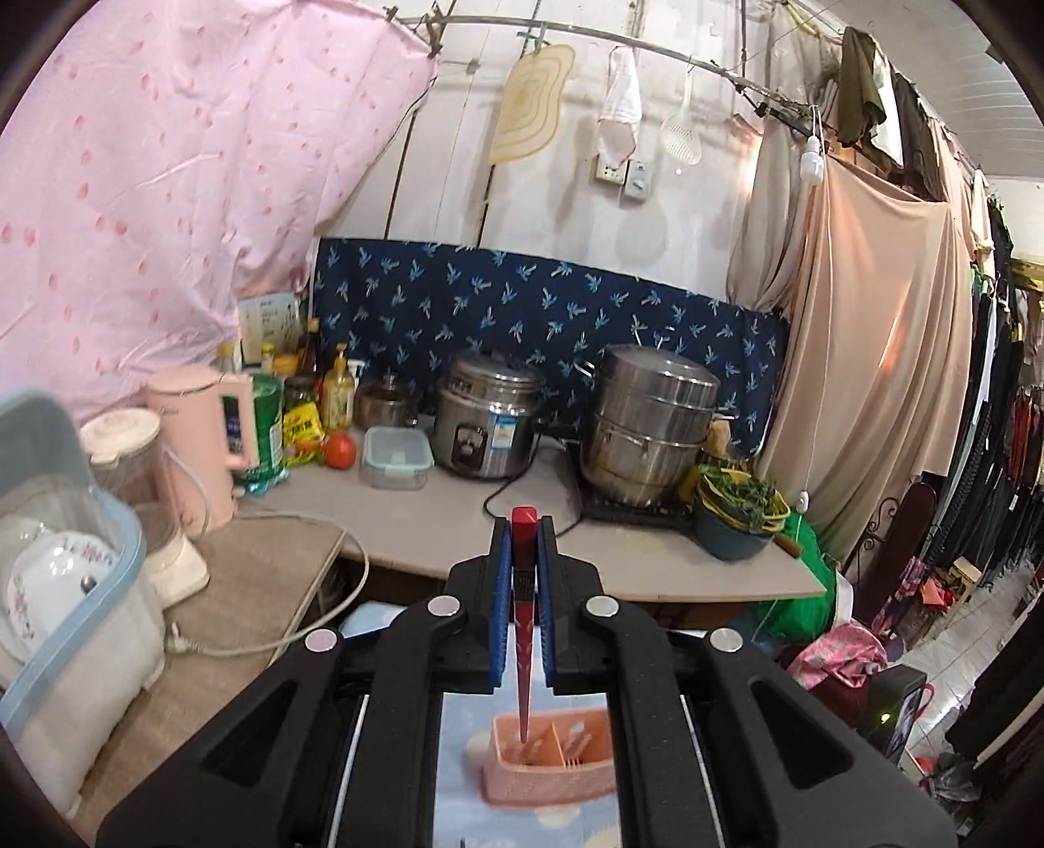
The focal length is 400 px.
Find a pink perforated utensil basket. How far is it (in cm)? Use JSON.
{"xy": [563, 764], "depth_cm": 27.8}
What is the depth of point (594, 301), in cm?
105.3
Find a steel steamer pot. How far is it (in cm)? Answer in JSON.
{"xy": [654, 410], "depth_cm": 77.6}
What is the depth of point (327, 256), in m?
0.996
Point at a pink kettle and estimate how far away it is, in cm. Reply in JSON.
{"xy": [186, 396], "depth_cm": 41.7}
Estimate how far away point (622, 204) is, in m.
1.066
